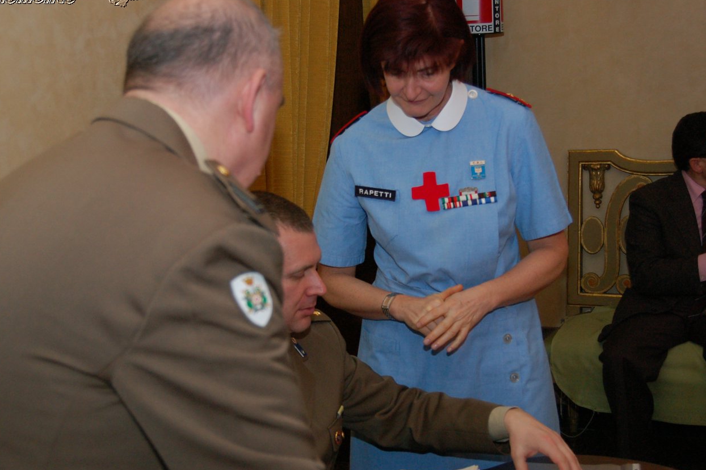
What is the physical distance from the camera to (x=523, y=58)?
488cm

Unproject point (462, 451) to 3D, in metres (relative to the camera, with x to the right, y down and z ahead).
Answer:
(0.23, 0.46, 1.69)

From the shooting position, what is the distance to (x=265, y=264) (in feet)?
2.84

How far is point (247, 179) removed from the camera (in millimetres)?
1011

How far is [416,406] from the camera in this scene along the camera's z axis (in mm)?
1776

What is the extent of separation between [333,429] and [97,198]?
1.00 m

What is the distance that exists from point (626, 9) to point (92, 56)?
333 cm

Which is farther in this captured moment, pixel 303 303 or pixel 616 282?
pixel 616 282

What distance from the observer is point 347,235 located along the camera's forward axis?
2026mm

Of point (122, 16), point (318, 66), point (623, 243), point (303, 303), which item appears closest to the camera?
point (303, 303)

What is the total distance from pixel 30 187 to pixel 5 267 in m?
0.10

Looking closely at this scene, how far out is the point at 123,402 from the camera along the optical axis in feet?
2.74

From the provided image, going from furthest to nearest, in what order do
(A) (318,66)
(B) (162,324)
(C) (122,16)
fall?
(A) (318,66), (C) (122,16), (B) (162,324)

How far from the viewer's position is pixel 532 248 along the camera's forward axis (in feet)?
6.63

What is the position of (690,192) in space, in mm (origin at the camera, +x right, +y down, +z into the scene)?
(1596, -199, 3798)

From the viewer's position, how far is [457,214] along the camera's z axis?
190 centimetres

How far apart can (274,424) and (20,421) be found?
26cm

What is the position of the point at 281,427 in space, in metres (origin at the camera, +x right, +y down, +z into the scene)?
(-0.08, 0.20, 0.84)

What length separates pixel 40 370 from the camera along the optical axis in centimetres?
82

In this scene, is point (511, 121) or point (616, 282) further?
point (616, 282)

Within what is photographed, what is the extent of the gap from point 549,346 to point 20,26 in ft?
9.34

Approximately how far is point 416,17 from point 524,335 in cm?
79
